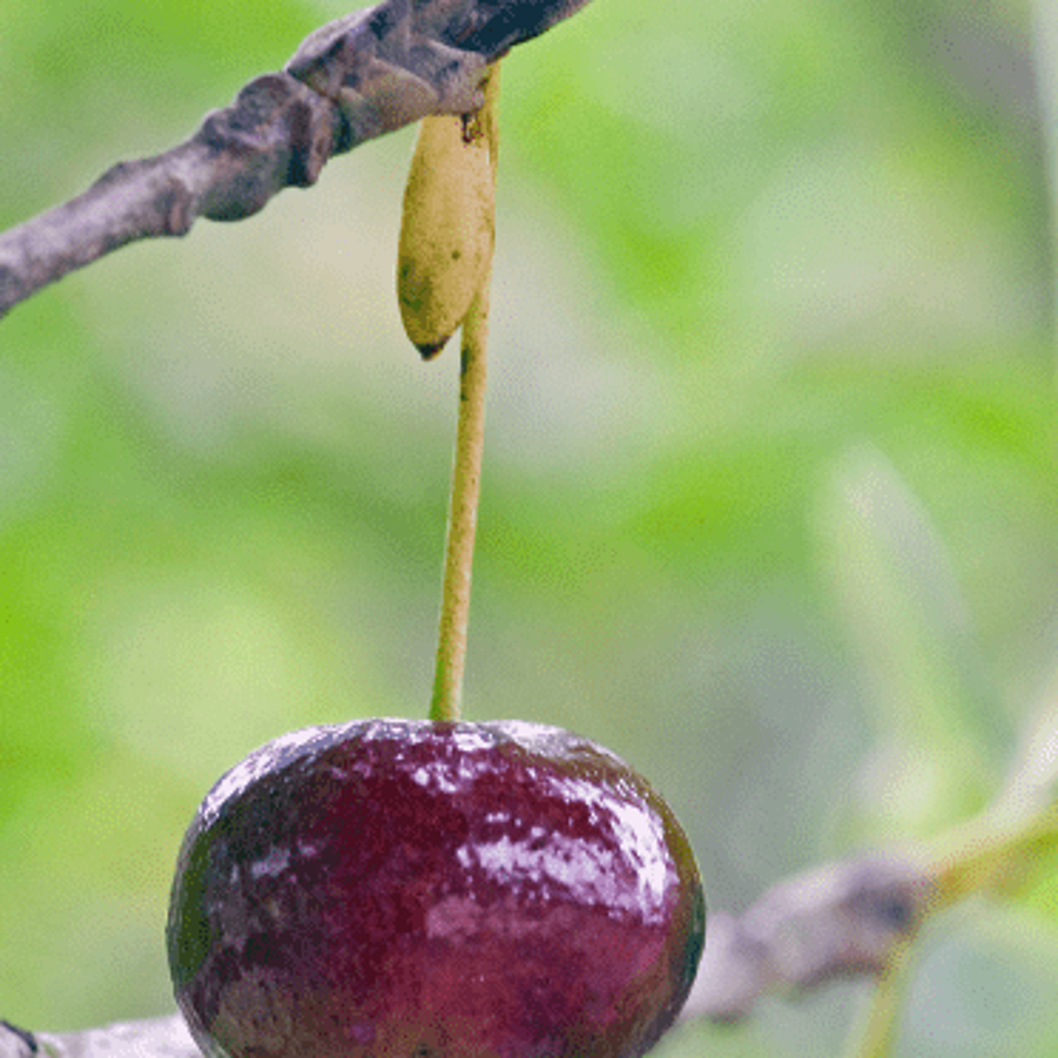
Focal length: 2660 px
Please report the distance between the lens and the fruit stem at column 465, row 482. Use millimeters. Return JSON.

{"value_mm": 101}

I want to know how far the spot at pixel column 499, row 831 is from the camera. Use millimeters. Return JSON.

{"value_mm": 95}

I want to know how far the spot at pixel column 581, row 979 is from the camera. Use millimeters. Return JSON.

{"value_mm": 95}

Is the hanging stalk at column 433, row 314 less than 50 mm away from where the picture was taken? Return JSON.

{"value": false}

